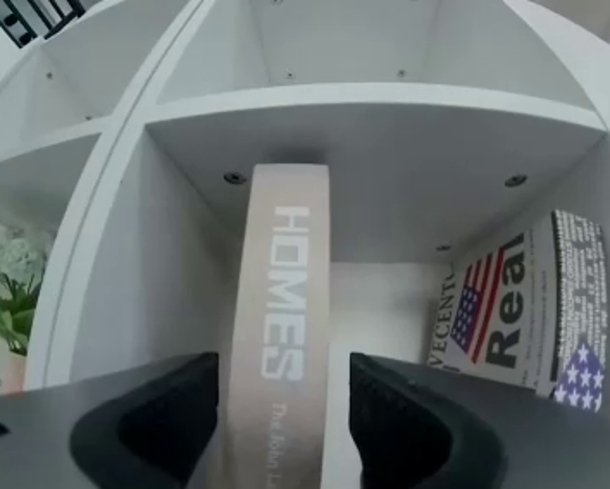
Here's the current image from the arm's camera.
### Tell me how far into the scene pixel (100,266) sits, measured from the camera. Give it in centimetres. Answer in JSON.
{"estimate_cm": 9.2}

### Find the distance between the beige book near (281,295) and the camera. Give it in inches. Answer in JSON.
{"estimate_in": 4.0}

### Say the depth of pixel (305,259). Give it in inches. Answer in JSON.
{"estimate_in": 4.2}

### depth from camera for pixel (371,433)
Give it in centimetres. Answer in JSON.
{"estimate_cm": 7.4}

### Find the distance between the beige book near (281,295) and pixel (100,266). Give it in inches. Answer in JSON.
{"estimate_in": 3.1}

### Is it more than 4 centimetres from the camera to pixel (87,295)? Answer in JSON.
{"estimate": true}

